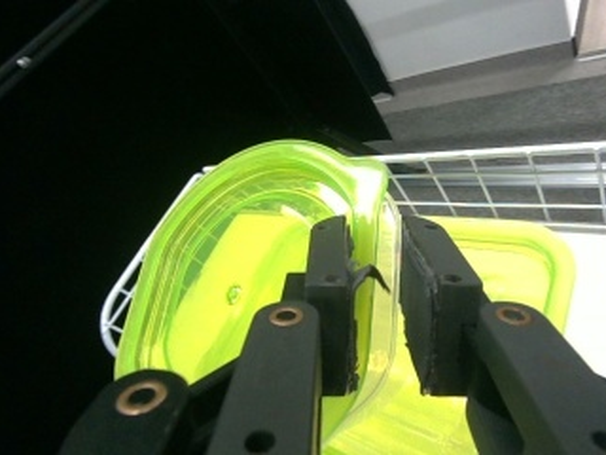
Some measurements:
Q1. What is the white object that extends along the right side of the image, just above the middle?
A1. It is a white wire grid that resembles the side of a basket or rack.

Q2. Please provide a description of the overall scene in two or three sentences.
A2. A black two-jawed gripper is positioned around the rim of a translucent yellow-green plastic container. Another yellow-green plastic item lies beside it, and white wire mesh is visible around them. A very dark area fills the left side, while grey and white surfaces appear at the upper right.

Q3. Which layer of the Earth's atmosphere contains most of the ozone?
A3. The stratosphere

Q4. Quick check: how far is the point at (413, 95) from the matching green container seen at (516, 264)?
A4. Looks like 1.82m.

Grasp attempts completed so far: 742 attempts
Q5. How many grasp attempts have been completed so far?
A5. 742 attempts

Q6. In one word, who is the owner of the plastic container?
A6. Unknown

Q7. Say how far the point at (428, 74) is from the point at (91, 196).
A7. About 1.45m.

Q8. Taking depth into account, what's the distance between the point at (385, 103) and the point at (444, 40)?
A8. Estimated: 0.37m.

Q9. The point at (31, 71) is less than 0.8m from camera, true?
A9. no

